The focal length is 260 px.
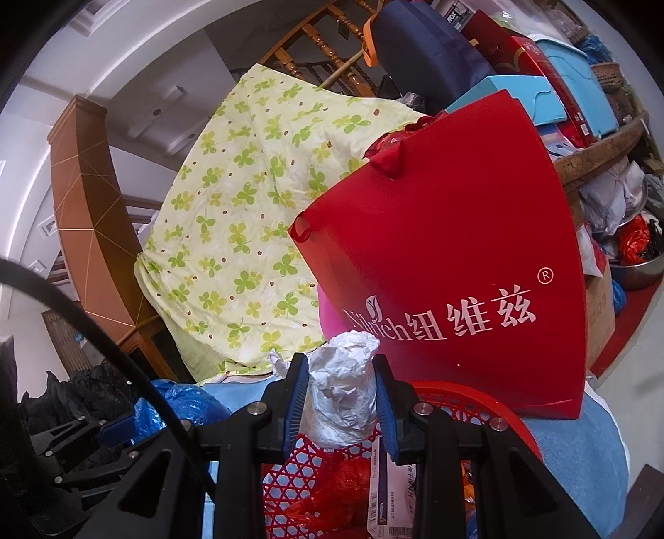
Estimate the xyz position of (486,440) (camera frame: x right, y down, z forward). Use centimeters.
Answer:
(4.6, 4.6, 5.8)

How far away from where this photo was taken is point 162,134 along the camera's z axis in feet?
7.018

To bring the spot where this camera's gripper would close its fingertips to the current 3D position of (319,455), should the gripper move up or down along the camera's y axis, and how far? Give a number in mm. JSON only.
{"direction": "down", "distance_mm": 136}

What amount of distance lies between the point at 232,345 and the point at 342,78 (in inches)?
58.17

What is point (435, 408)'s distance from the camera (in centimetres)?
7.4

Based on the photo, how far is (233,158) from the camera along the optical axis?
101.7 centimetres

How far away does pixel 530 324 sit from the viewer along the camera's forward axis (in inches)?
6.44

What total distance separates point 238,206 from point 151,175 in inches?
109.00

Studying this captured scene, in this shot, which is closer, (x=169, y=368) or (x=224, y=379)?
(x=224, y=379)

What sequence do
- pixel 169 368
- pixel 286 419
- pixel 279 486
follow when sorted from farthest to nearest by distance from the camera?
pixel 169 368 → pixel 279 486 → pixel 286 419

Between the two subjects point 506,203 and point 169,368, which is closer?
point 506,203

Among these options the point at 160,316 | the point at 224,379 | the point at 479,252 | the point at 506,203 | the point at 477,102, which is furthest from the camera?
the point at 160,316

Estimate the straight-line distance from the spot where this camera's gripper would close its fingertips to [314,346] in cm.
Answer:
79.6

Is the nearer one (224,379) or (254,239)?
(224,379)

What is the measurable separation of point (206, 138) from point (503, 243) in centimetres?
138.8

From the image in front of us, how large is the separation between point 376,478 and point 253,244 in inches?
41.19

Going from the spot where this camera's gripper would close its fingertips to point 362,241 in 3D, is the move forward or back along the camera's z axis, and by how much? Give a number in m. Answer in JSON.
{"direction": "forward", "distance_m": 0.090}

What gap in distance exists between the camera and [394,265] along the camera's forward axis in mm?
214

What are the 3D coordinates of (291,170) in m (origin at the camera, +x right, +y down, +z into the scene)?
(-0.148, -0.399, 0.758)

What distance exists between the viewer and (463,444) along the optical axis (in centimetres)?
6.2

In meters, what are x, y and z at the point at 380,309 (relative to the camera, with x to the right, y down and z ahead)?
(0.045, 0.018, 0.260)

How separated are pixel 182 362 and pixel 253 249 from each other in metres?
0.729

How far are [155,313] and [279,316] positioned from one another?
2.450 feet

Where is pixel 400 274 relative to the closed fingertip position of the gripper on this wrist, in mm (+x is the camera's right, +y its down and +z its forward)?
(54, -51, 85)

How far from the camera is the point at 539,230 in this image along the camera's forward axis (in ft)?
0.428

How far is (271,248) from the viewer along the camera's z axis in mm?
1067

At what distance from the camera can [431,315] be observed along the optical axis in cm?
21.8
